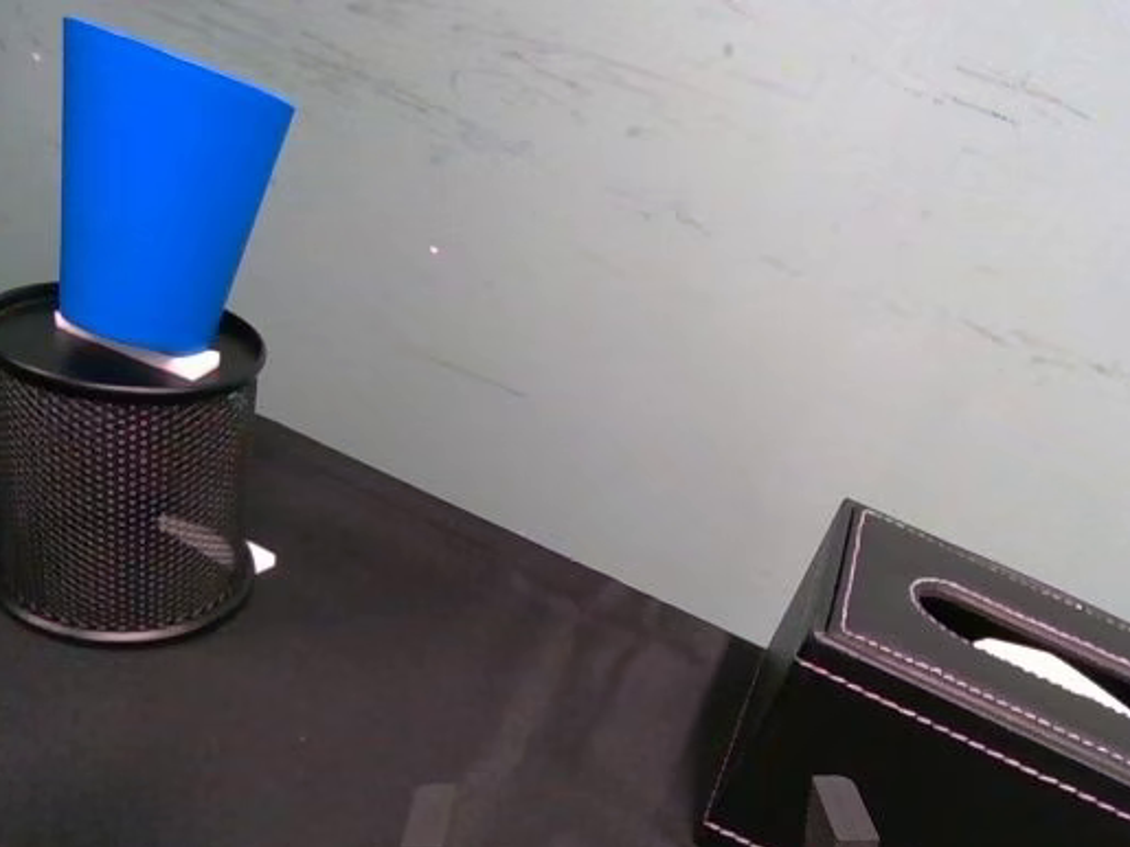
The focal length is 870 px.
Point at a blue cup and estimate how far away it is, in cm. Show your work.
Pixel: (172, 143)
Endpoints: (85, 331), (182, 58)
Span in pixels = √((182 - 85)² + (331 - 58)²) = 290 px
True span ≈ 8.3 cm
Distance from the camera = focal length · true span / span in pixels = 870 · 8.3 / 290 = 24.9 cm
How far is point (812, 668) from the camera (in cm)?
26.0
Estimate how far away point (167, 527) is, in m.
0.277
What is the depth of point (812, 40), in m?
0.577
